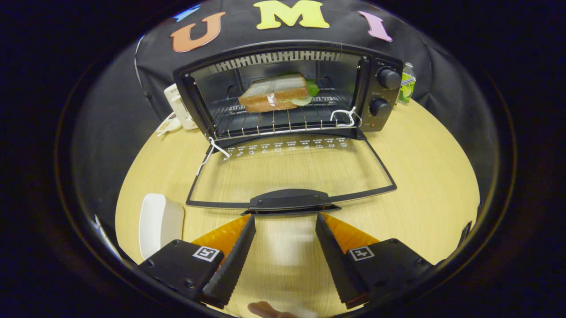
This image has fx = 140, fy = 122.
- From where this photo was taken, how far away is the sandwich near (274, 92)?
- 17.1 centimeters
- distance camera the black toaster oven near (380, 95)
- 15.5 centimeters
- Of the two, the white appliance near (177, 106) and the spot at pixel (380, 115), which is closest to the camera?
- The spot at pixel (380, 115)
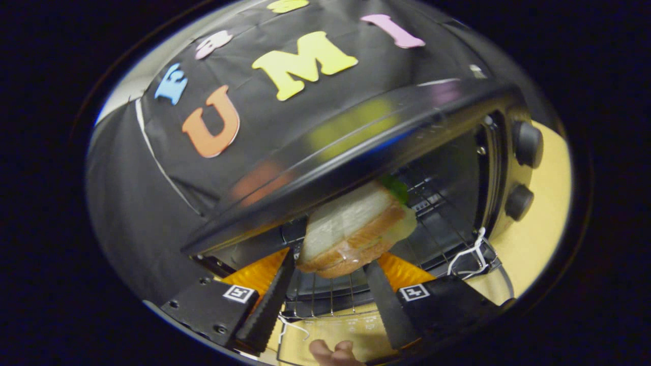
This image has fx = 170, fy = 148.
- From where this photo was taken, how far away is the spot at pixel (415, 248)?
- 19.6 centimeters
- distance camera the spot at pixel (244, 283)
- 7.8 centimeters
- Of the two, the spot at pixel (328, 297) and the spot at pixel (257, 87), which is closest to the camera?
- The spot at pixel (328, 297)
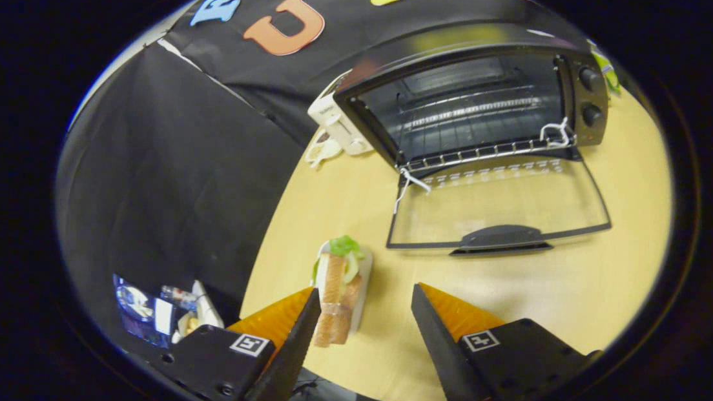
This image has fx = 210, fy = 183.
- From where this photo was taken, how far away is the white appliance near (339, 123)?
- 35.8 centimeters
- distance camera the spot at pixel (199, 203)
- 75.0 centimeters
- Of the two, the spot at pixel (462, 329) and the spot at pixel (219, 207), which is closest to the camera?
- The spot at pixel (462, 329)
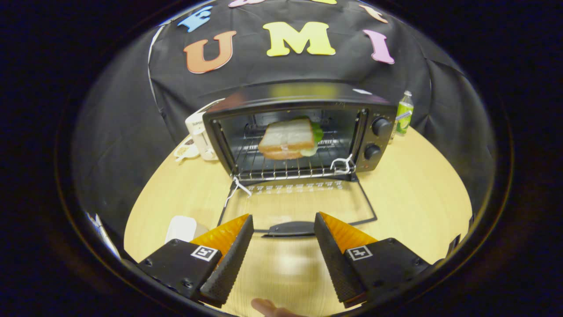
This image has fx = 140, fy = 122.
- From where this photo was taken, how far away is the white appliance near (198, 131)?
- 29.2 centimeters
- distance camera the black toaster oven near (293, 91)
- 22.7 centimeters
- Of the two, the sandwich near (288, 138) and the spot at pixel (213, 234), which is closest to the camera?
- The spot at pixel (213, 234)
